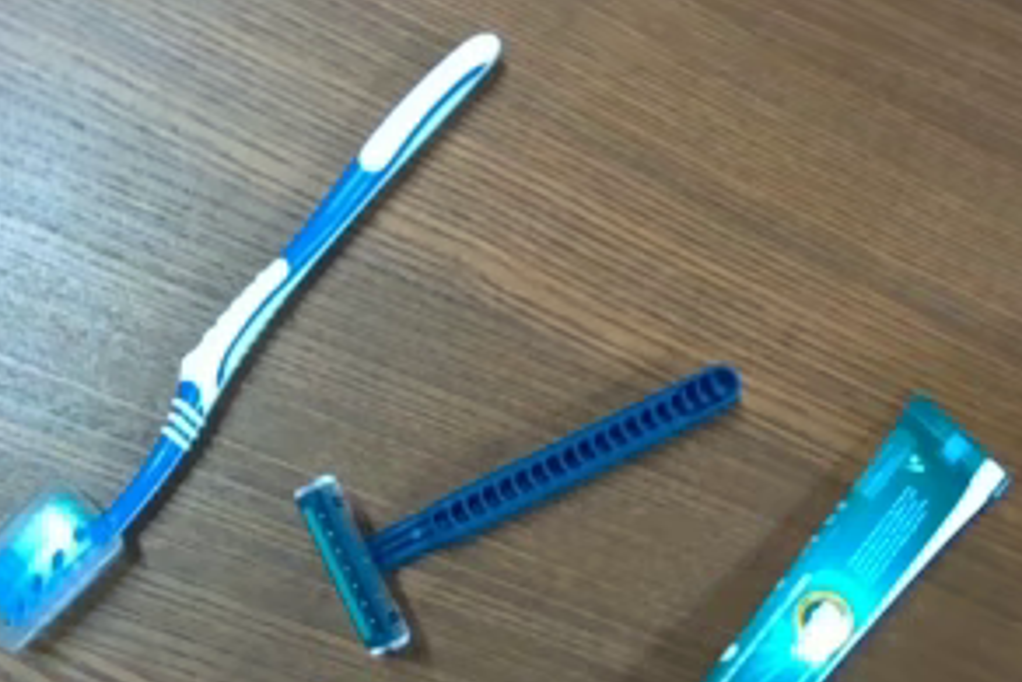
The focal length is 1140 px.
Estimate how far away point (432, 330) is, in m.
0.289
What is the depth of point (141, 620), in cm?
27.3
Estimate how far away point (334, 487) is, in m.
0.271
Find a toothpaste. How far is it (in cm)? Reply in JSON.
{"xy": [932, 477], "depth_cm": 29.7}
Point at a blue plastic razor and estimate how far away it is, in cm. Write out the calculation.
Location: (691, 400)
Opposite edges: (330, 578), (739, 387)
Size in the image = √((739 - 330)² + (578 - 387)²) = 451 px
Actual size ≈ 11.2 cm
Depth = focal length × actual size / size in the image = 1140 × 11.2 / 451 = 28.3 cm
